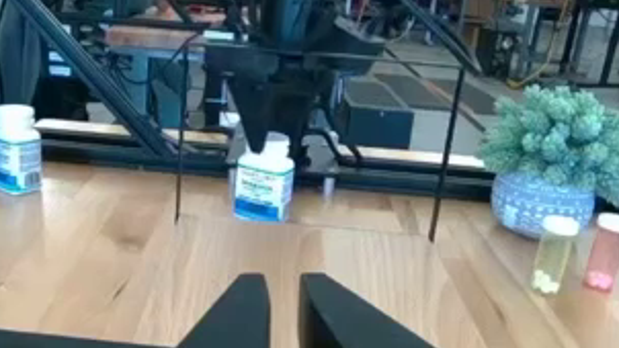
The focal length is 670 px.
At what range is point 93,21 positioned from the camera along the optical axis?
230.0 centimetres

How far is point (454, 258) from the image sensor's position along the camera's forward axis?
621 mm

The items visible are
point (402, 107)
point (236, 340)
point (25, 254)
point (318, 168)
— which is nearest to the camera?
point (236, 340)

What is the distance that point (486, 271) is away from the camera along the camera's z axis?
1.985 ft

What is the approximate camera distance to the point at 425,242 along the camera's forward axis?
53.0 centimetres

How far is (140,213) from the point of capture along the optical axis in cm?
63.5

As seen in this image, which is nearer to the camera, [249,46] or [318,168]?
[249,46]

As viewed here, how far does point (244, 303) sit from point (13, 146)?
61.2 cm

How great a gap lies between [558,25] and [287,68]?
4.304 m

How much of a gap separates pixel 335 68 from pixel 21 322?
0.324 meters

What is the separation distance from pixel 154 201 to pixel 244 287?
1.934 ft

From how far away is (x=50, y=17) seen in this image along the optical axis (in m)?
0.732

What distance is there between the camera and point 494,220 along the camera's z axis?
28.72 inches

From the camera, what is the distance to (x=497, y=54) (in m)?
4.384

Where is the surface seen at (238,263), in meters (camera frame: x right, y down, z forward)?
(-0.049, 0.061, 0.452)

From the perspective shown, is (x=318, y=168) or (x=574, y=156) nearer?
(x=574, y=156)

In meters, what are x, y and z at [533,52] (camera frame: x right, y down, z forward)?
(1.388, -0.762, 4.399)

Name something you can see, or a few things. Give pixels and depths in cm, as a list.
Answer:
- green plant (562, 148): 63.1 cm
